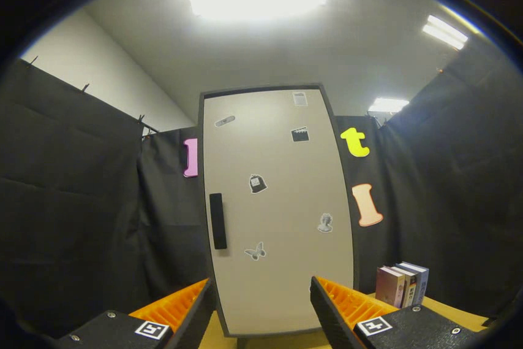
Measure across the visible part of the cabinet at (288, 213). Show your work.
Physical span ≈ 34.8 cm
Edges: (207, 222), (349, 207)
Span in pixels = √((349 − 207)² + (222 − 207)²) = 143 px
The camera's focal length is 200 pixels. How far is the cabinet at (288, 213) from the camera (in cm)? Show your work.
Distance from the camera = focal length × physical span / span in pixels = 200 × 34.8 / 143 = 48.7 cm
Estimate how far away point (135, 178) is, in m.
1.237
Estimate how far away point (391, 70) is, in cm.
176.1
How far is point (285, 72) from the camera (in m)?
2.137
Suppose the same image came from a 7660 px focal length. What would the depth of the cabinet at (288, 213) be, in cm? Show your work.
Distance from the camera = focal length × physical span / span in pixels = 7660 × 34.8 / 143 = 1864.1 cm
